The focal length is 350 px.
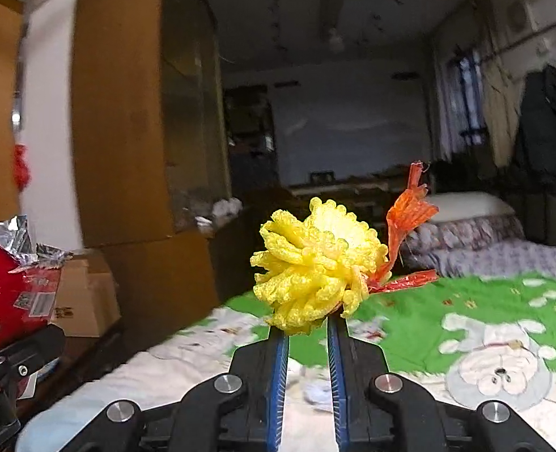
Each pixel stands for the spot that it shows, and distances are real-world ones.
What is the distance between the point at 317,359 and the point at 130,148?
99.7cm

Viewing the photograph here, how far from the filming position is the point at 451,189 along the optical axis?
338.6 cm

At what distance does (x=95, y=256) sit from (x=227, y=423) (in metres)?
1.202

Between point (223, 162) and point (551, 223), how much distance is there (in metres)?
2.228

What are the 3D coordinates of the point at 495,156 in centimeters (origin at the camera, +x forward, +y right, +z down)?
(201.0, 146.8, -47.9)

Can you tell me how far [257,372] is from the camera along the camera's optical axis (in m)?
0.083

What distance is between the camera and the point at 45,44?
3.727 ft

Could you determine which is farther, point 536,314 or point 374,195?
point 374,195

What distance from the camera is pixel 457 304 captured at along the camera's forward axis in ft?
2.248

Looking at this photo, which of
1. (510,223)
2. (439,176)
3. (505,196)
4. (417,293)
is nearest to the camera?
(417,293)

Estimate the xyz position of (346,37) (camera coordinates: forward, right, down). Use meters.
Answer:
(3.431, 0.721, -2.098)

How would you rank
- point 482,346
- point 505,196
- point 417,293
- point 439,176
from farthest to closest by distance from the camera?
point 439,176 → point 505,196 → point 417,293 → point 482,346

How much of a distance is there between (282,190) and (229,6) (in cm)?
173.1

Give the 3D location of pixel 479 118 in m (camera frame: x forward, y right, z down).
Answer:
(2.687, 1.813, -0.994)

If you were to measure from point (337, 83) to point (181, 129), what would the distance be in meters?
3.154

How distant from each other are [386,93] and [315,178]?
1412 millimetres

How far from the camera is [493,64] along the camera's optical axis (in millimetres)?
2054

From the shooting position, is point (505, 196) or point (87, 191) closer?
point (87, 191)

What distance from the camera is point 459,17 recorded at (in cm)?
261.4

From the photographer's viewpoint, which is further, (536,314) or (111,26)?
(111,26)

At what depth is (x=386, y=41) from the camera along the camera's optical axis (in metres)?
3.542

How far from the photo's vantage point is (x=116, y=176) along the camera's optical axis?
47.04 inches

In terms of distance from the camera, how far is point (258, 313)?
818mm
